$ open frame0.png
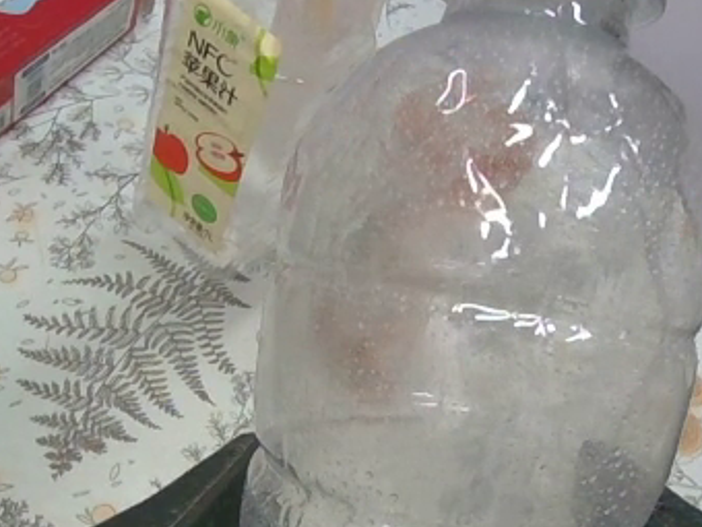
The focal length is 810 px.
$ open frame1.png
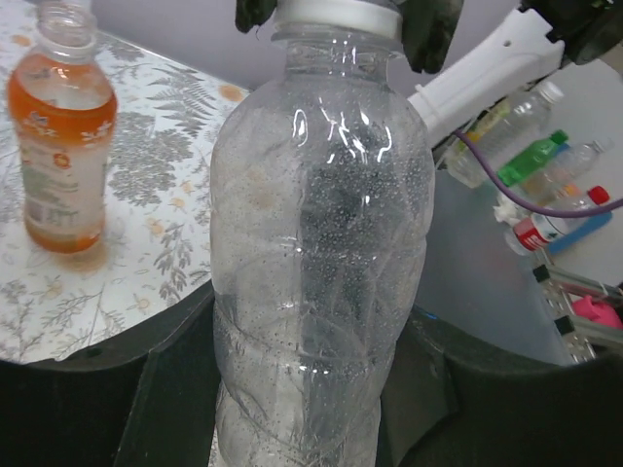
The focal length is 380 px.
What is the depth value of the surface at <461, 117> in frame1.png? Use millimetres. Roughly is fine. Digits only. 417
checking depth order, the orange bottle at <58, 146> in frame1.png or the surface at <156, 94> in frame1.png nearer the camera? orange bottle at <58, 146> in frame1.png
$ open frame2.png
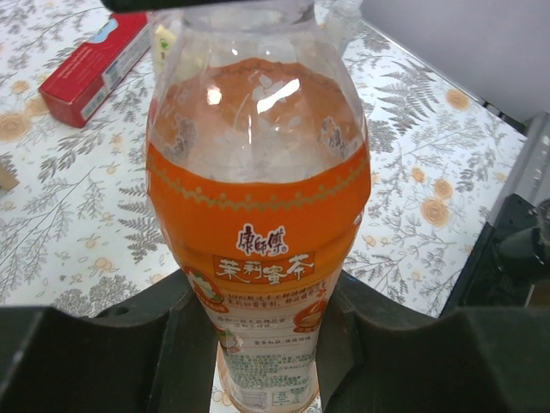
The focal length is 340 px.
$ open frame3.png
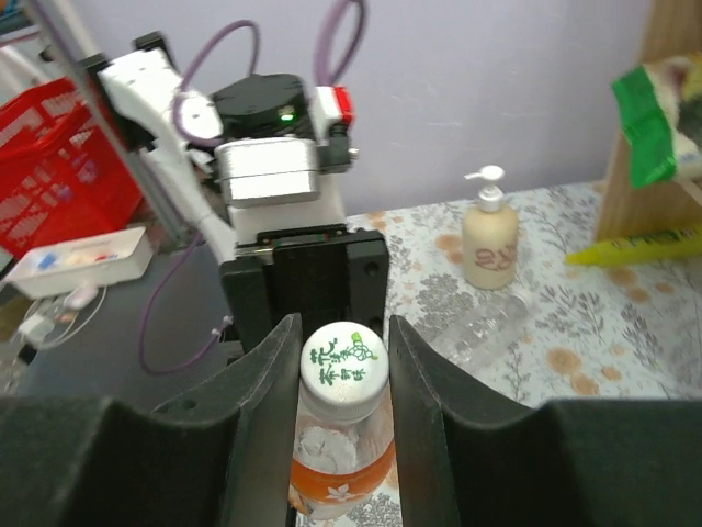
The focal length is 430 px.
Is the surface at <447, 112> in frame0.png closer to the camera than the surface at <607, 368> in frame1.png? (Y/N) N
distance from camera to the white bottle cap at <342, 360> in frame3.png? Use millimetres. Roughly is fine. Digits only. 136
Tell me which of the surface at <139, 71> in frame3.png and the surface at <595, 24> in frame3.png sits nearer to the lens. surface at <139, 71> in frame3.png
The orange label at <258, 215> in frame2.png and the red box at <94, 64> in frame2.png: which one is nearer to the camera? orange label
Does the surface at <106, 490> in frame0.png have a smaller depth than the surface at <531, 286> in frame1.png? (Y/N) Y
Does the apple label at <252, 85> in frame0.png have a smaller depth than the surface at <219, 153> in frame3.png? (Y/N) N
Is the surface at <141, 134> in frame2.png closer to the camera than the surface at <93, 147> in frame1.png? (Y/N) N
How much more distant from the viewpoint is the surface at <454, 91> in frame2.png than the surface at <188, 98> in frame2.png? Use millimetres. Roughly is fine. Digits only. 469
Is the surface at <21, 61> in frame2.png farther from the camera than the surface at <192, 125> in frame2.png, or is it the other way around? surface at <21, 61> in frame2.png
